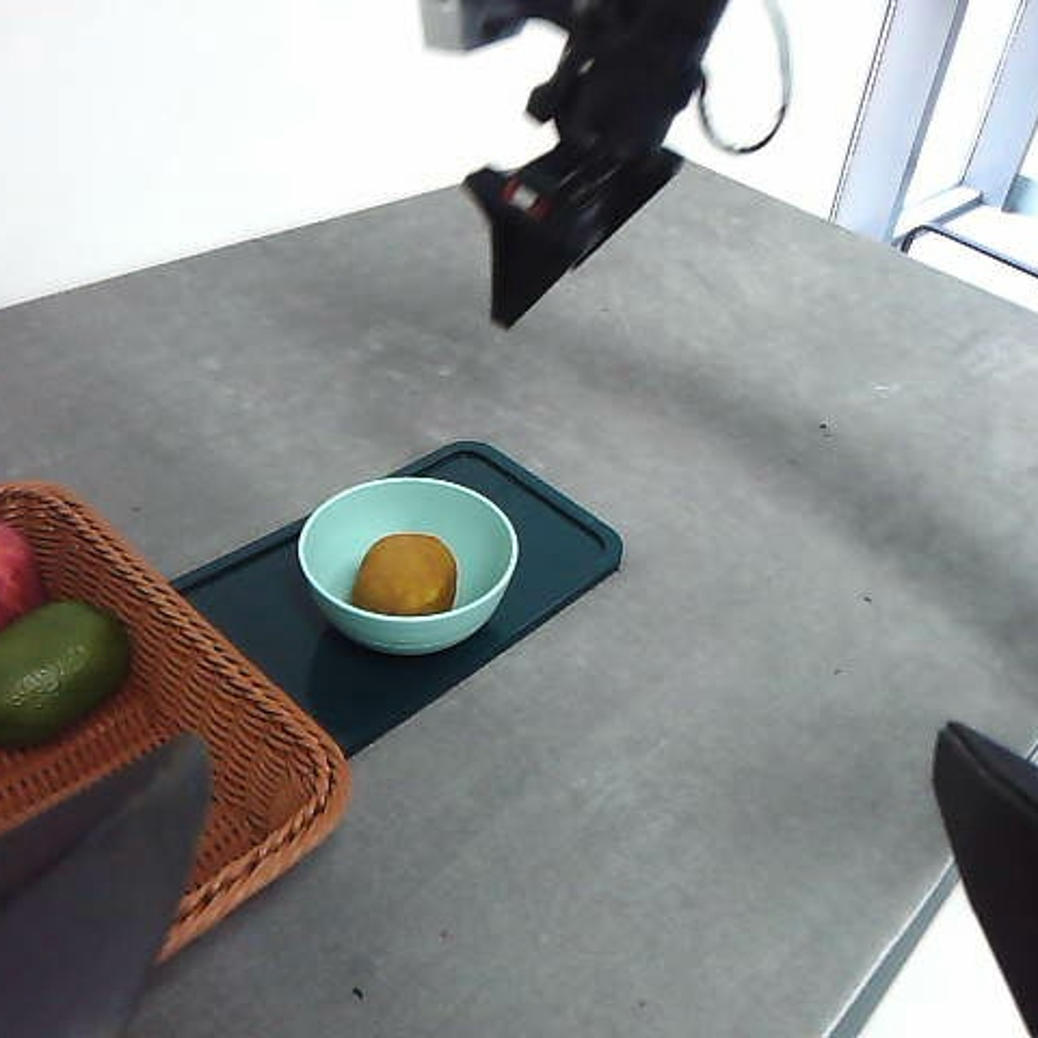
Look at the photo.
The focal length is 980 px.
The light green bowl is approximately 4.7 inches in width.
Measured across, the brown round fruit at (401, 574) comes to 2.1 inches.
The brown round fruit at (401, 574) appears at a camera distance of 21.5 inches.
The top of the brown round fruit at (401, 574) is 2.0 inches above the table.
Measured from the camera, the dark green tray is 23.1 inches away.
